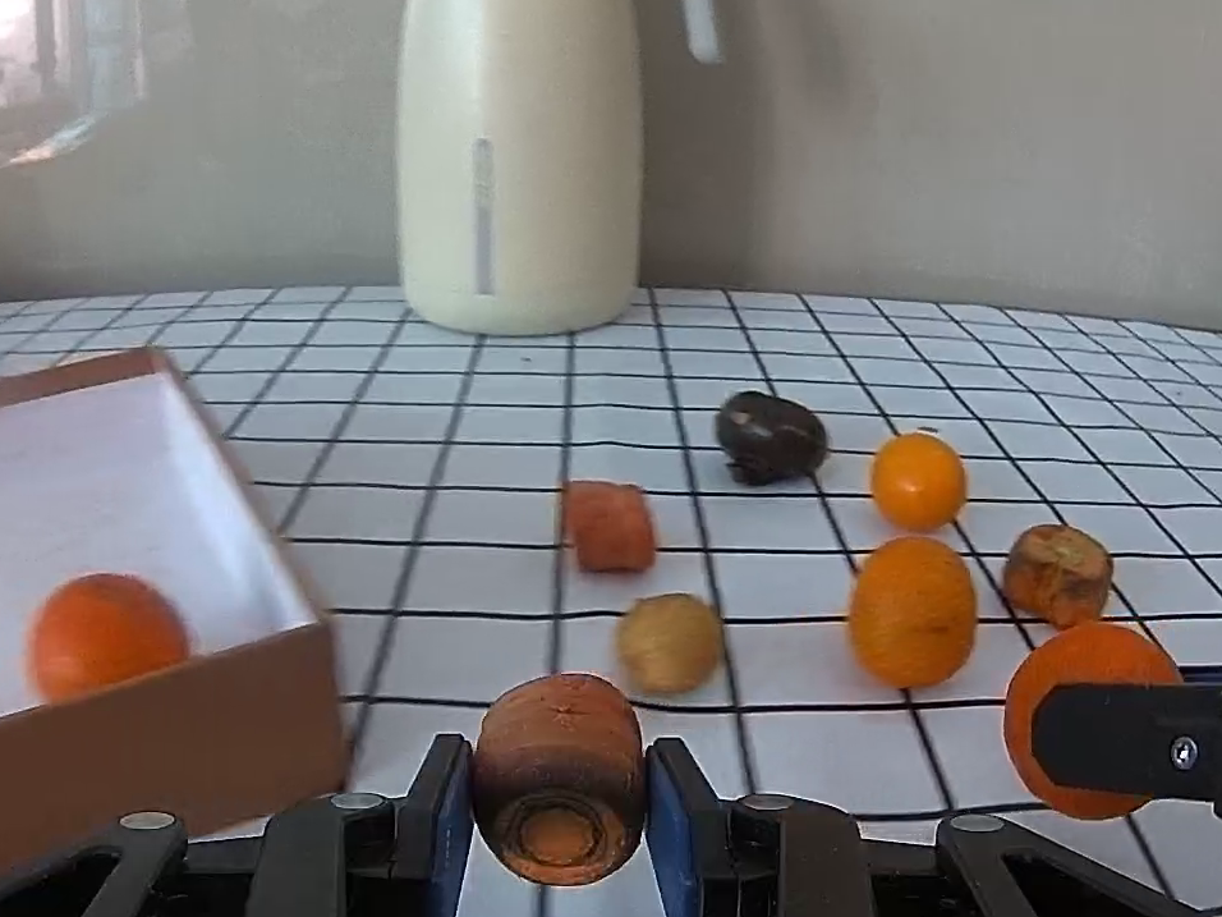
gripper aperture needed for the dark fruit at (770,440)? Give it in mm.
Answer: Approx. 38 mm.
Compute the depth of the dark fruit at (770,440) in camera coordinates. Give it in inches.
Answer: Approx. 13.2 in.
